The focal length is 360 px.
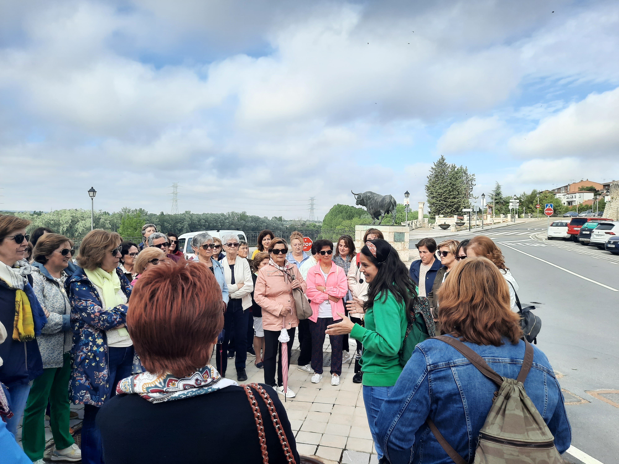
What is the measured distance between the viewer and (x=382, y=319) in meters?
2.32

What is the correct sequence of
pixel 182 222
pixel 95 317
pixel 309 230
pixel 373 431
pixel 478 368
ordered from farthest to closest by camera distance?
1. pixel 182 222
2. pixel 309 230
3. pixel 95 317
4. pixel 373 431
5. pixel 478 368

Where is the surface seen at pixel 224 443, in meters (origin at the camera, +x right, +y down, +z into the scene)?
(-0.26, 0.64, 1.08)

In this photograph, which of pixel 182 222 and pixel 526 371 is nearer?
pixel 526 371

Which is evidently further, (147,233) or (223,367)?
(147,233)

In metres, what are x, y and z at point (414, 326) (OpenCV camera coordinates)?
(0.70, 0.63, 2.37)

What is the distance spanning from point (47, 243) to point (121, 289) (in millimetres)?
732

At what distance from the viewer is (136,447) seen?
108 cm

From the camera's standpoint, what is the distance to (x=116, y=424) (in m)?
1.10

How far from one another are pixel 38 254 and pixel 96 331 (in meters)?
0.94

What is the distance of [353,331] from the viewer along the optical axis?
2.34m

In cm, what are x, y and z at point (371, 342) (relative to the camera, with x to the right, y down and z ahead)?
(39, 71, 228)

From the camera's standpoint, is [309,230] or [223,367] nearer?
[223,367]

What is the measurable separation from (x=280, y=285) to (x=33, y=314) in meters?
2.58

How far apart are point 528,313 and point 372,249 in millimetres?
1496

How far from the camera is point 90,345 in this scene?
2797 mm

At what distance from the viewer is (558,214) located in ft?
261

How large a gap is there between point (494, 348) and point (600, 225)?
25.8m

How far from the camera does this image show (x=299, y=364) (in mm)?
5469

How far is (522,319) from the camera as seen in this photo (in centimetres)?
262

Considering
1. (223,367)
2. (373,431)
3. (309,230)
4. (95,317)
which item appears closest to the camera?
(373,431)

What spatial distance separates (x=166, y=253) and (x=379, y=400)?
339 centimetres

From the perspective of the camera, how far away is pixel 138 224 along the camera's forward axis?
26828 millimetres
